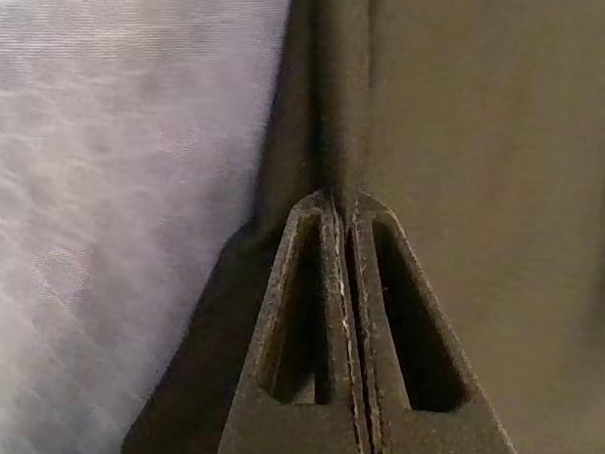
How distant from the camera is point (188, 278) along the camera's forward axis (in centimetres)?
13.9

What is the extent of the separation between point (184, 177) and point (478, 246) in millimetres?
80

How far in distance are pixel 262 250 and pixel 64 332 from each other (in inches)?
1.76

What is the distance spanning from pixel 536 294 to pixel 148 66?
0.120m

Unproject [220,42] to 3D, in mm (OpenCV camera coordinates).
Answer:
(-18, -39, 135)

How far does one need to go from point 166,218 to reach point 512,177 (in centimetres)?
9.3

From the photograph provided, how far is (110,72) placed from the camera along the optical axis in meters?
0.127

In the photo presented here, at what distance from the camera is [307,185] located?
13.8 centimetres

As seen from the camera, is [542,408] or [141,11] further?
[542,408]

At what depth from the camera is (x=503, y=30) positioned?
0.165 metres

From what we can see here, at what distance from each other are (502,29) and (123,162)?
10.2 cm

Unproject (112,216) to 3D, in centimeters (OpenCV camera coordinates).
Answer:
(-3.9, -0.2, 13.1)

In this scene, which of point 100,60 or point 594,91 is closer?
point 100,60

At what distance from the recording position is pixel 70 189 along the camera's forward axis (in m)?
0.127

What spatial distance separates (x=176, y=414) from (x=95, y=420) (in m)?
0.018

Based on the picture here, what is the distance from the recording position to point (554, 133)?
0.583ft

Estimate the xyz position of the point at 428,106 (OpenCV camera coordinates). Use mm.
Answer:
(31, -29, 157)

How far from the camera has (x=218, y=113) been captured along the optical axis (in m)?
0.137

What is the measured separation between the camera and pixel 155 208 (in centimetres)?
13.4

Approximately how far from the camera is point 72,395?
0.133 metres
